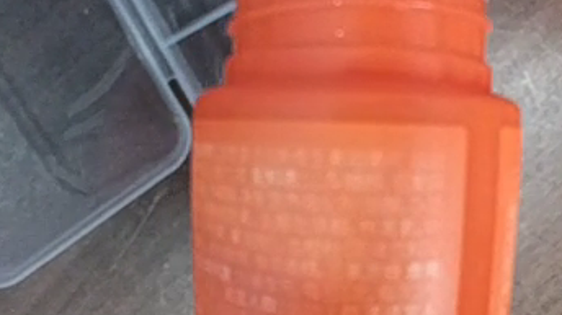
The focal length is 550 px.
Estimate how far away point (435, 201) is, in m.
0.066
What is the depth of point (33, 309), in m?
0.148
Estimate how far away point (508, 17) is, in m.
0.152
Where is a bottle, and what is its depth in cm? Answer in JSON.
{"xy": [356, 261], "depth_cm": 6.5}
